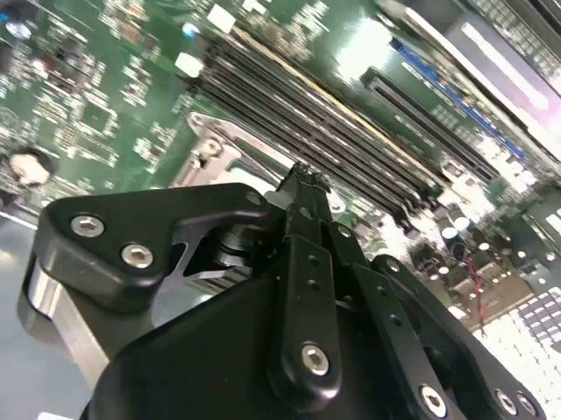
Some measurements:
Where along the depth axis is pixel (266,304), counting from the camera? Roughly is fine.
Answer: 80 millimeters
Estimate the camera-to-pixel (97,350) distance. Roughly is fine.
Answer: 62 millimeters
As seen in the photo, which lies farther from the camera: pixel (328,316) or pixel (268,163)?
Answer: pixel (268,163)
